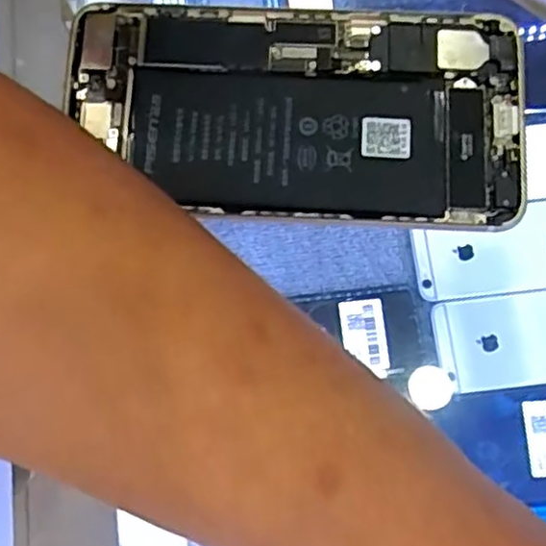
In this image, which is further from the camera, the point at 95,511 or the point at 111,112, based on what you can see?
the point at 95,511

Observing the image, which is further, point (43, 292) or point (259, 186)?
point (259, 186)

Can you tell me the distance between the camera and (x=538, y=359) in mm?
490

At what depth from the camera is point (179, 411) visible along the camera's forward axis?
0.158 m

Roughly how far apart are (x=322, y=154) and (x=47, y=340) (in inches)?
4.56

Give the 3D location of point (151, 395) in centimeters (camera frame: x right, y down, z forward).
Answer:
(-2.8, 2.8, 15.8)

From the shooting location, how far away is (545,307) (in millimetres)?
498

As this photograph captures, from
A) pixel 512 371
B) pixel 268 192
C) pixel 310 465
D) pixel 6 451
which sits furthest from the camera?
pixel 512 371

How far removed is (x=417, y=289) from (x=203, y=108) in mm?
306

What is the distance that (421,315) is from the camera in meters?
0.499

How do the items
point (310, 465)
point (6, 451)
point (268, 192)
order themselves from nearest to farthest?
point (310, 465) < point (6, 451) < point (268, 192)

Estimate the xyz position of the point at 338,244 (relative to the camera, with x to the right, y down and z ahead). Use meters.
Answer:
(0.049, -0.021, 0.513)

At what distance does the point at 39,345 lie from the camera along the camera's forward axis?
0.158 metres

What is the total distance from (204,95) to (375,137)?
0.199 feet

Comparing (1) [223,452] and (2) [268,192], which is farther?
(2) [268,192]

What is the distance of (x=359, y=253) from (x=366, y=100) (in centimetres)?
28.2

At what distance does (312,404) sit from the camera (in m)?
0.163

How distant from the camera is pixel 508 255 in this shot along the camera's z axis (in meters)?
0.506

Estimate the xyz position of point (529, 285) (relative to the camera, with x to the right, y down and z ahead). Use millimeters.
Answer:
(186, 9, 502)

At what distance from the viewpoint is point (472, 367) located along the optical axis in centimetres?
49.1

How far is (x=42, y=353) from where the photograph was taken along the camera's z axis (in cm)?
15.8

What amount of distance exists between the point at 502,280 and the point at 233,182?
0.329 m

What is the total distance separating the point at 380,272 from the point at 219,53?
0.295 m
